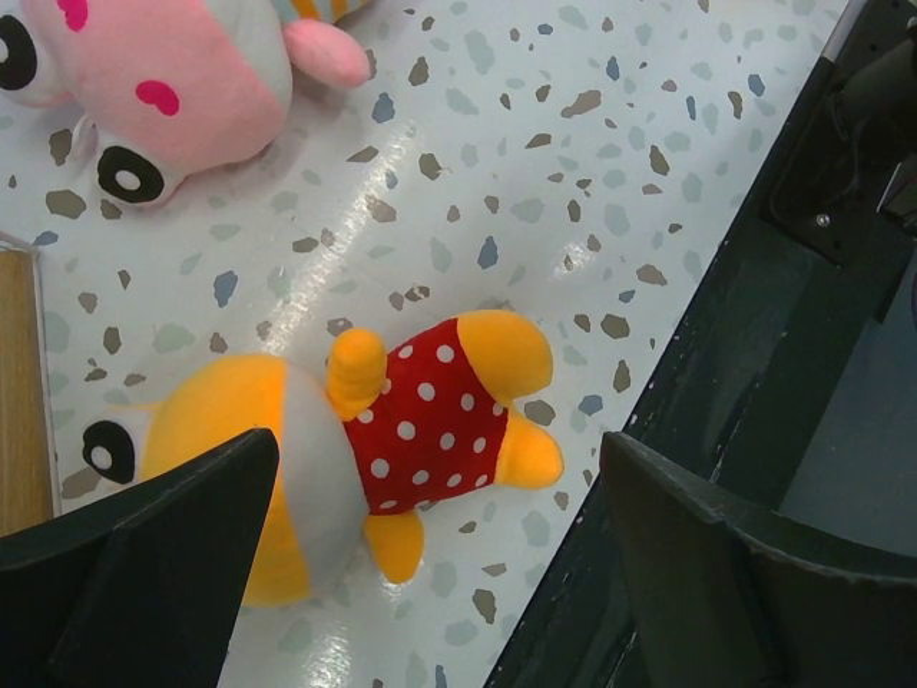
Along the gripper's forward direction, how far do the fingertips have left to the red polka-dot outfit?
51 millimetres from the fingertips.

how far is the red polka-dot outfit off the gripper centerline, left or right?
9 millimetres to the left or so.

